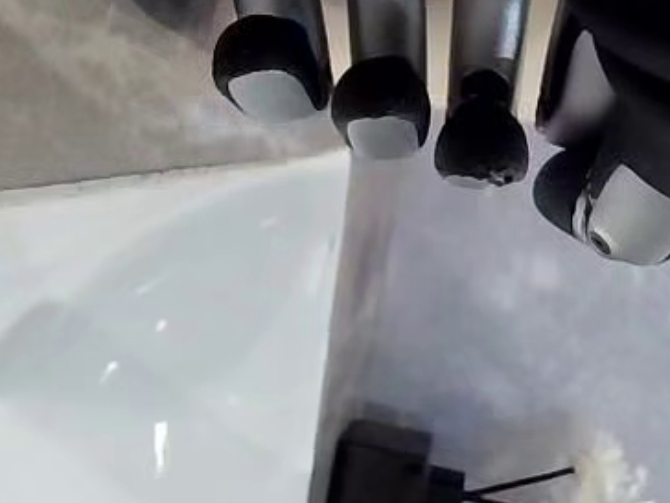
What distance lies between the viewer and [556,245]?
0.58 meters

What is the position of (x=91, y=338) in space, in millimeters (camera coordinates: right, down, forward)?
(-66, 23, 169)

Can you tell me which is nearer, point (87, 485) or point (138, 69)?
point (138, 69)

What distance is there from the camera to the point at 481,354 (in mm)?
615

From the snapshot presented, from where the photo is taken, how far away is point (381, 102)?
105 millimetres

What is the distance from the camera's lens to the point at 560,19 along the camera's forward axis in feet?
0.31

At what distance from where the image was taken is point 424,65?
0.372 ft

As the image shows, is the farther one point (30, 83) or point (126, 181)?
point (126, 181)

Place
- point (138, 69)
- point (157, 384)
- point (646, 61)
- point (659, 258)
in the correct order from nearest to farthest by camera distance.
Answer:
point (646, 61)
point (659, 258)
point (138, 69)
point (157, 384)

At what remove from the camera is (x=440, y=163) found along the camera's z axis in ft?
0.36

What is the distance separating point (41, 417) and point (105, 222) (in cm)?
5.6

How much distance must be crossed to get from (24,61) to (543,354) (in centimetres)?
58.9

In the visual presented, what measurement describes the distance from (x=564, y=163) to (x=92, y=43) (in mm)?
99

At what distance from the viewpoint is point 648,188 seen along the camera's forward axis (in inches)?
3.06

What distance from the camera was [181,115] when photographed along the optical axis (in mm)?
150

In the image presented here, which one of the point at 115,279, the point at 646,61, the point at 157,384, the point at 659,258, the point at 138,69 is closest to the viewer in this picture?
the point at 646,61

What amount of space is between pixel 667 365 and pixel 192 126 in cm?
60.5

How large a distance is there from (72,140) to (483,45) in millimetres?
88

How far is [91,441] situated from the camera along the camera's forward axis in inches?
7.28

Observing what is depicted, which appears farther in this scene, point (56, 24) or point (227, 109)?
point (227, 109)

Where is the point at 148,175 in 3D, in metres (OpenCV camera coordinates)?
(-0.047, -0.020, 0.150)

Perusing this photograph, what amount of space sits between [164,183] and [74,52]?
4.6cm

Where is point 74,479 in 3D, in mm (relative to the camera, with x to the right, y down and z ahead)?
(-73, 65, 181)
